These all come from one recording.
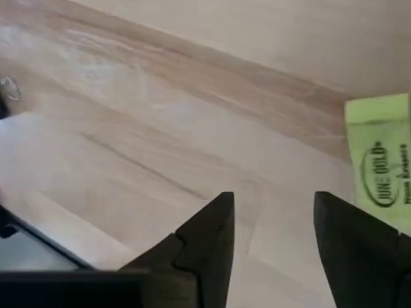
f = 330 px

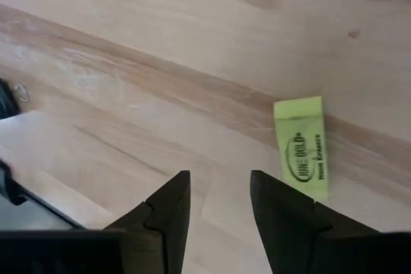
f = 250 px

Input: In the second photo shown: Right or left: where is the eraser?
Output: Right.
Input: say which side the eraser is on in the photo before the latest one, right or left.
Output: Right.
